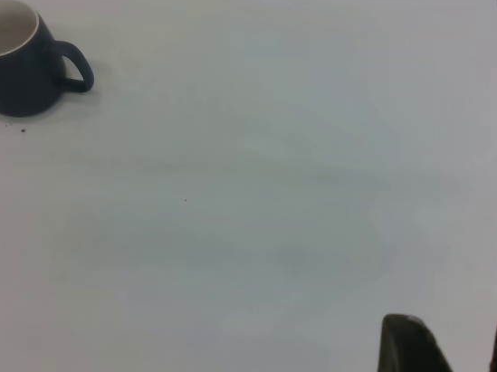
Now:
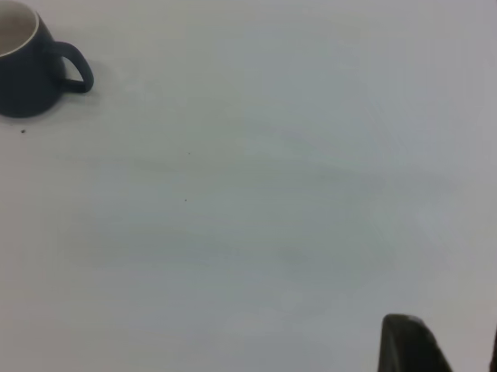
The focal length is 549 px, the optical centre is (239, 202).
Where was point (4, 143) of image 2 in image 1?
[3, 142]
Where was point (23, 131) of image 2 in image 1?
[23, 130]
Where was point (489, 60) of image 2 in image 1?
[489, 60]
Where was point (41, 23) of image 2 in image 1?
[41, 22]
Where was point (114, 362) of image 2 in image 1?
[114, 362]
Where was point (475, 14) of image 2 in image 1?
[476, 13]
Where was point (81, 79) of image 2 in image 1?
[81, 78]
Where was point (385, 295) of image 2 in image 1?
[385, 295]
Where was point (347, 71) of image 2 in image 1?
[347, 70]
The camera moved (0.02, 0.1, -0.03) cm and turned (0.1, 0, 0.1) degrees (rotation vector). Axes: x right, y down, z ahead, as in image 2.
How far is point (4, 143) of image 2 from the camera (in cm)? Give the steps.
Same point in image 1: (3, 142)
Lens distortion: small
Without the rotation = (3, 142) rotated by (-0.1, 0, -0.1) degrees = (3, 143)
Parallax in x = 3 - 4 = -1 px, too small to triangulate
Depth ~ 56.3 cm
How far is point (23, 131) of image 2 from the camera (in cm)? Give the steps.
Same point in image 1: (23, 130)
Lens distortion: small
Without the rotation = (23, 130) rotated by (-0.1, 0, -0.1) degrees = (23, 131)
Parallax in x = 23 - 23 = 0 px, too small to triangulate
Depth ~ 57.1 cm
